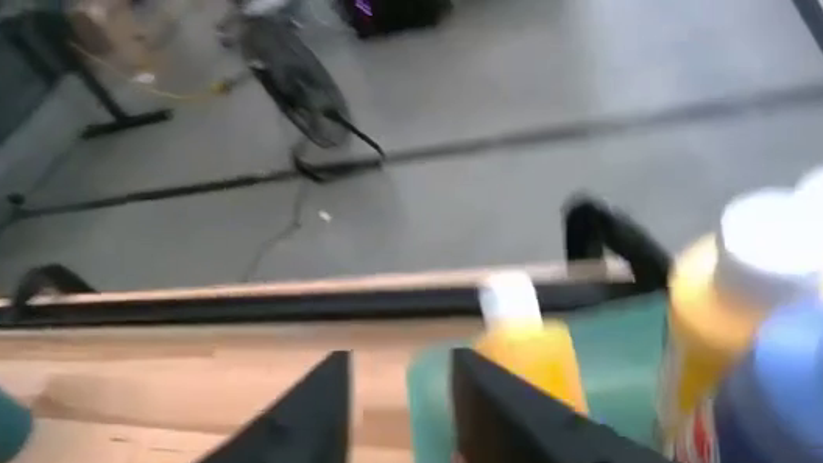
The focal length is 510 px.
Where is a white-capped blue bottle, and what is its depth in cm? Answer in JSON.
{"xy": [767, 427], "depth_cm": 12.2}
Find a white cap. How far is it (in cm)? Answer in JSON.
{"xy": [778, 240], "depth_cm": 14.5}
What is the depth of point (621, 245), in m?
0.311
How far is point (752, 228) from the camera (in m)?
0.151
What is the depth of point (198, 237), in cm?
208.0
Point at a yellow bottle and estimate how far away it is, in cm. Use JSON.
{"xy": [526, 342], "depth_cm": 22.7}
